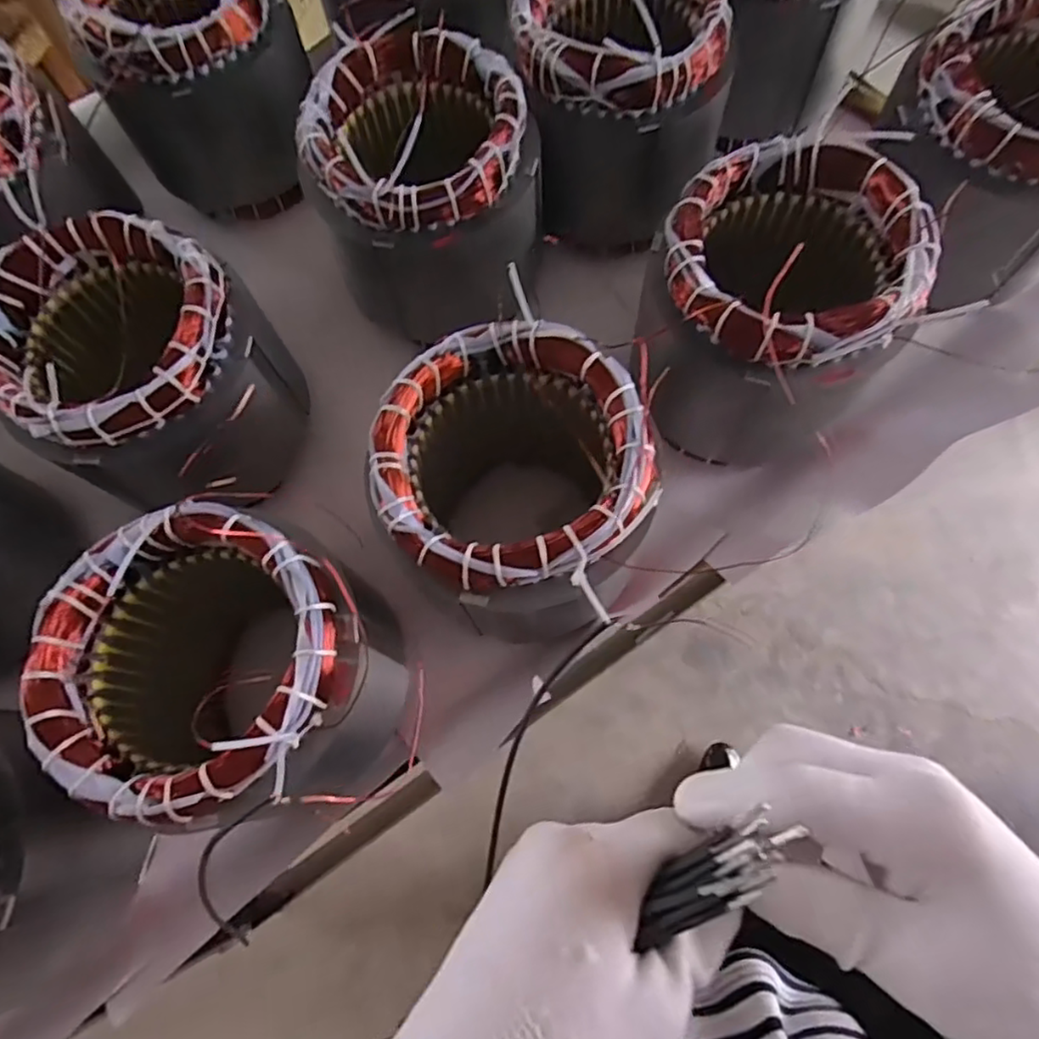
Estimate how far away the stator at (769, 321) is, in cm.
40.3
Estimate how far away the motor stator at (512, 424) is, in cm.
38.9
